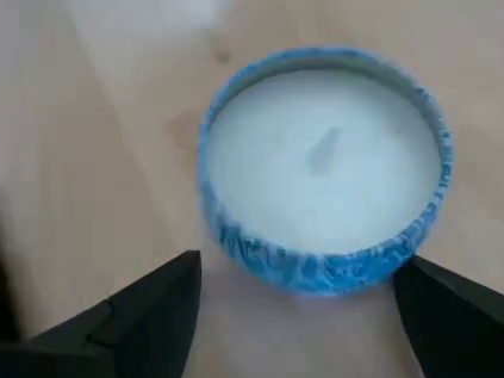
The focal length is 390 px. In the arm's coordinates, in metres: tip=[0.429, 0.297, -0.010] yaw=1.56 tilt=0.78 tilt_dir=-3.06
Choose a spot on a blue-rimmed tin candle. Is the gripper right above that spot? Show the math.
Blue-rimmed tin candle: at (325, 168)
Where the gripper would land: (302, 269)
Error right in the picture ≈ 0.007 m
Error up in the picture ≈ 0.019 m
Picture right, in the arm's axes = (cos(yaw), sin(yaw)) = (cos(1.56), sin(1.56)) = (0.011, 1.000)
Picture up, in the arm's axes = (-sin(yaw), cos(yaw)) = (-1.000, 0.011)
Move = error right * picture right + error up * picture up = 0.007 * (0.011, 1.000) + 0.019 * (-1.000, 0.011) = (-0.019, 0.007) m
Goal = tip + move = (0.429, 0.297) + (-0.019, 0.007) = (0.410, 0.304) m
Distance to move = sqrt((-0.019)^2 + 0.007^2) = 0.02025 m
Lined up (within 0.02 m)? 0.02025 >= 0.02, so no
